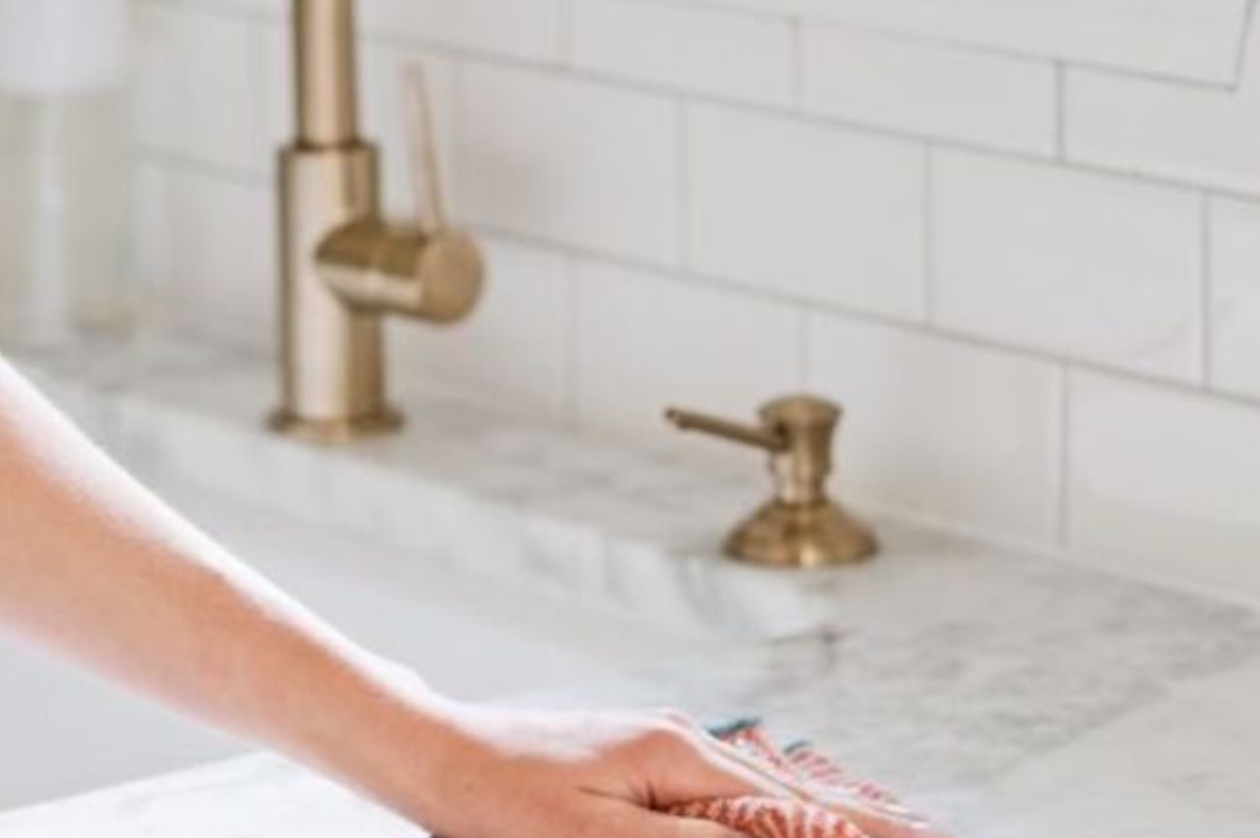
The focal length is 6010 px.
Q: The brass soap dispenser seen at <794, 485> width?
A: about 6.9 cm
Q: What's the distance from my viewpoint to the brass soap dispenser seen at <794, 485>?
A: about 240.7 cm
